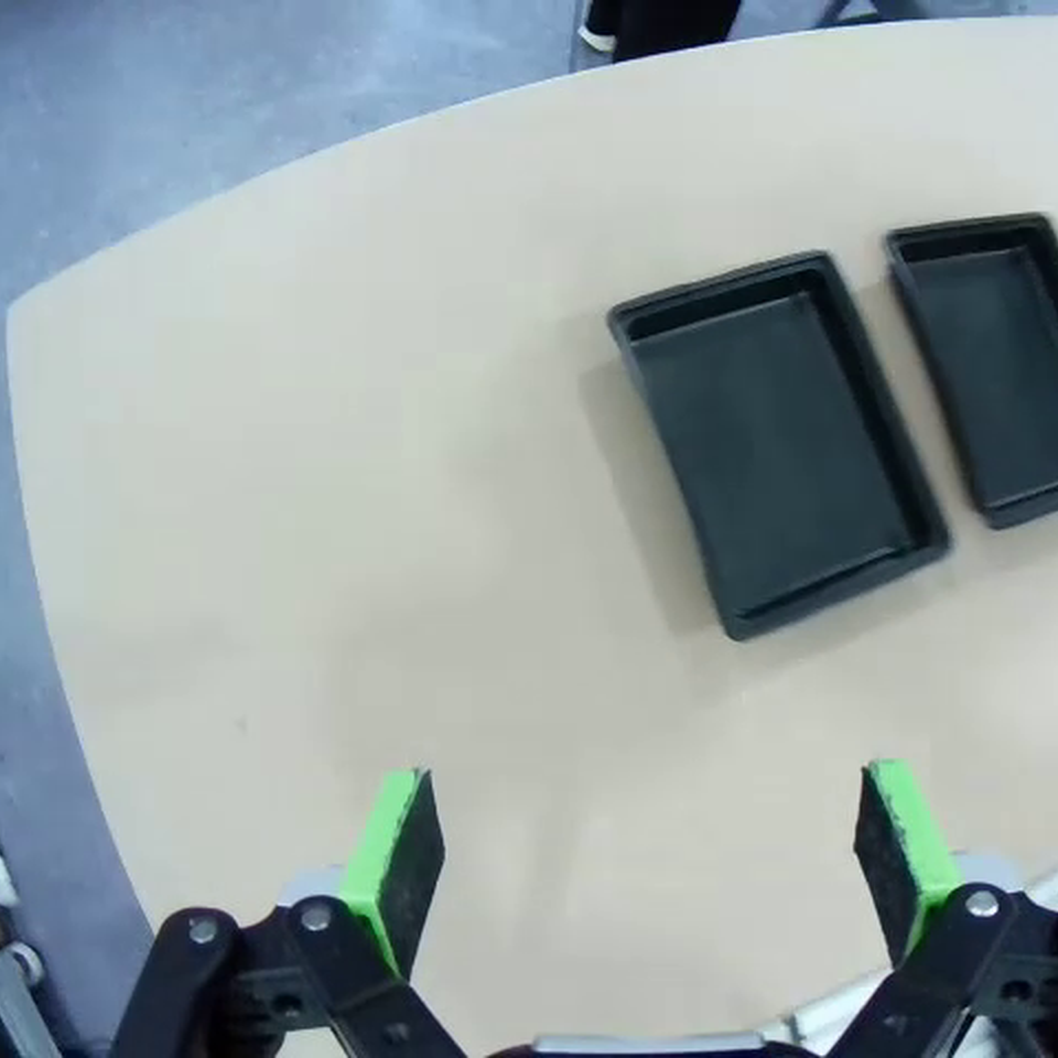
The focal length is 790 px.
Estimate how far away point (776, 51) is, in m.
0.481
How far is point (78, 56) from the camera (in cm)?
128.8
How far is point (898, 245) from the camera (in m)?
0.437
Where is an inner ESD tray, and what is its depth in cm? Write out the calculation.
Position in the image: (812, 508)
Opposite edges: (721, 277), (842, 599)
Size in the image = √((842 - 721)² + (599 - 277)²) = 344 px
Physical size ≈ 18.7 cm
Depth = focal length × physical size / size in the image = 790 × 18.7 / 344 = 42.9 cm
